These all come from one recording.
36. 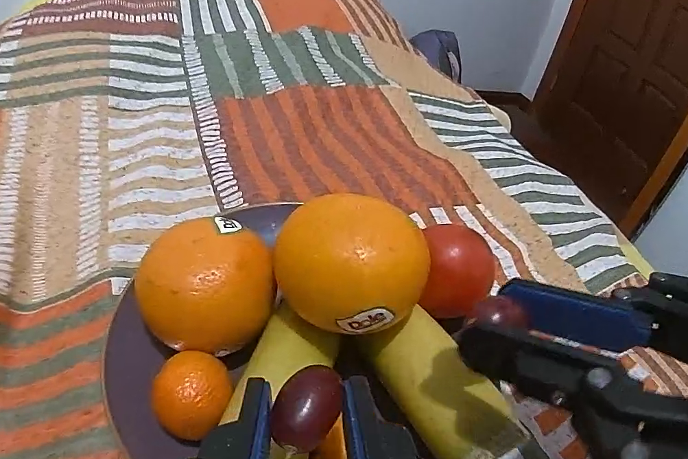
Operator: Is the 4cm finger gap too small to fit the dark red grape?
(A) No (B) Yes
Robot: A
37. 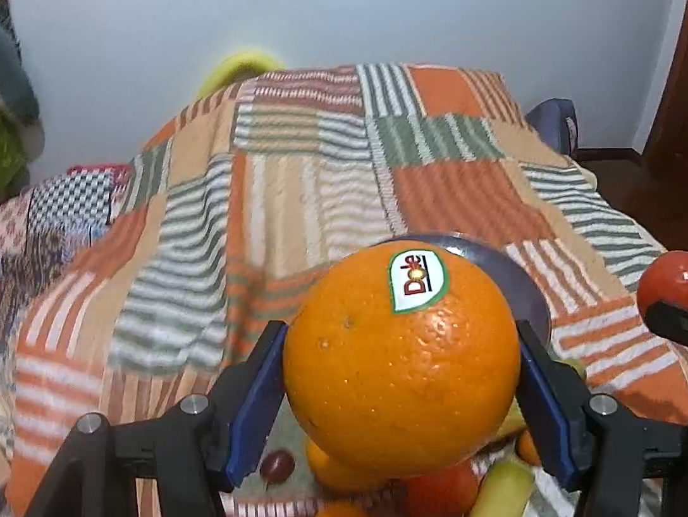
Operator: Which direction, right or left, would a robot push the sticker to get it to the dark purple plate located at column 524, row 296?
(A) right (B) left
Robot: A
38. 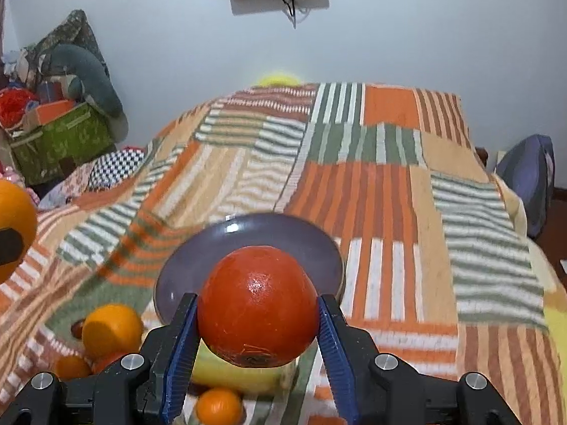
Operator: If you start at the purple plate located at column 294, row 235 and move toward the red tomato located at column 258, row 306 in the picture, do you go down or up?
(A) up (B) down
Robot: B
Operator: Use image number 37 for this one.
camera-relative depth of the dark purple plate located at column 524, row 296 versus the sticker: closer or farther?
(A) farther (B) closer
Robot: A
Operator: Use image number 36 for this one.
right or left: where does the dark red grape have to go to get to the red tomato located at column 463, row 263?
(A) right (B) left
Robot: A
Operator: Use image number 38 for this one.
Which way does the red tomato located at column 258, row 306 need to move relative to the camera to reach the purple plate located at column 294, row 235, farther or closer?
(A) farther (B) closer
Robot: A
